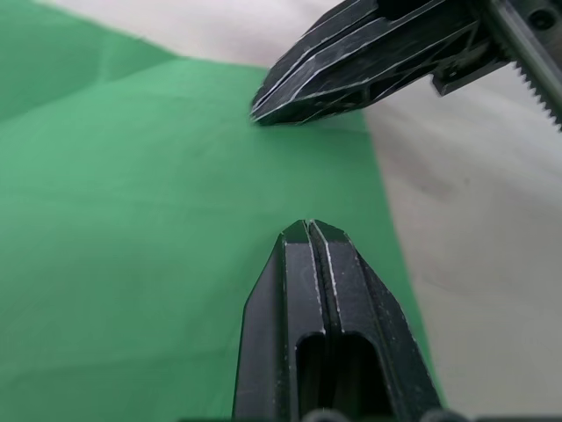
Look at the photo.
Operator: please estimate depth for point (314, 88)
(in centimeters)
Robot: 10.5 cm
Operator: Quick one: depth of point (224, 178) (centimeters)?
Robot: 10.7 cm
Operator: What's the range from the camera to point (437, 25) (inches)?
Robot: 3.7 in
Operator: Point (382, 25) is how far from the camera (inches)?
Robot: 3.8 in
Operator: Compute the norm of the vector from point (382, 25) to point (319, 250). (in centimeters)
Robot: 6.8 cm
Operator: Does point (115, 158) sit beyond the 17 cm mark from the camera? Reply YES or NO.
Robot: NO
